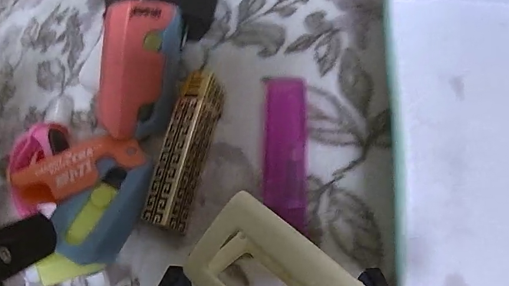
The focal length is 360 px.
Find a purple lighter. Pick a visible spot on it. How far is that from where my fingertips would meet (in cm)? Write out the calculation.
Where the fingertips would meet: at (273, 279), depth ≈ 12.9 cm
Purple lighter: at (284, 147), depth ≈ 16.7 cm
Forward = object depth - fingertip depth = 16.7 - 12.9 = 3.8 cm
Right of the fingertips ≈ 0.6 cm
Down from the fingertips ≈ -5.1 cm
Straight-line distance = √(forward² + right² + down²) = √(3.8² + 0.6² + (-5.1)²) = 6.4 cm
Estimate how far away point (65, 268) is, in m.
0.144
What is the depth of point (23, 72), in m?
0.263
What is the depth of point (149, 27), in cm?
16.4
